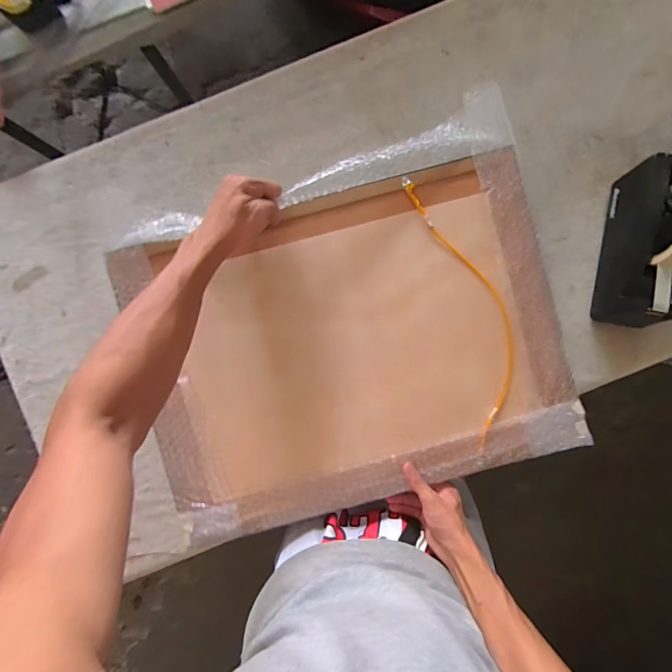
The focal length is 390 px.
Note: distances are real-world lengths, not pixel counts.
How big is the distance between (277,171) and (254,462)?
0.42m

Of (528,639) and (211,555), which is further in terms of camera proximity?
(211,555)

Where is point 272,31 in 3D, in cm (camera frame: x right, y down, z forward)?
(-20.2, -102.3, 135.1)

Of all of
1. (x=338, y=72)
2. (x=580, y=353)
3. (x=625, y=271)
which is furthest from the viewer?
(x=338, y=72)

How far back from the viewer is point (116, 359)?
1.078 ft

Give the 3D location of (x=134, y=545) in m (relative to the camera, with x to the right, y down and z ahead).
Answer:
(-0.278, 0.297, 0.571)

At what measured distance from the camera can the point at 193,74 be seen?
143.0cm

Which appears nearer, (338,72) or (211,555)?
(338,72)

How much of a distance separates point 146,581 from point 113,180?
132.6cm

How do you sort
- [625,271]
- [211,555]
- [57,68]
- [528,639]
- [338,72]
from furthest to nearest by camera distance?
[211,555] > [57,68] > [338,72] > [625,271] > [528,639]

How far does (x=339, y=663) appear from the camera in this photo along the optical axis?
226 millimetres

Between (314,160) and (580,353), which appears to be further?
(314,160)

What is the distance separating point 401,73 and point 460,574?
680 mm

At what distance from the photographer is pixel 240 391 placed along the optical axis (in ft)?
1.76

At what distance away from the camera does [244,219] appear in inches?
17.33

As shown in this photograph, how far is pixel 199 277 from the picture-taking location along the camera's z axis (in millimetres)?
412

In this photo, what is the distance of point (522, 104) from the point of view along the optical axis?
21.02 inches

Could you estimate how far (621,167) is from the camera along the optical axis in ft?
1.69

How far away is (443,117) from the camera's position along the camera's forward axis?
1.802 feet

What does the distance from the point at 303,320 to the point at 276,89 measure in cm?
33.9

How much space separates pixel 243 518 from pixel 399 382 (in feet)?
0.91

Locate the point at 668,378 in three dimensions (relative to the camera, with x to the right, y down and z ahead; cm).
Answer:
(132.4, 17.3, 138.6)

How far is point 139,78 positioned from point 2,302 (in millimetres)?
1207
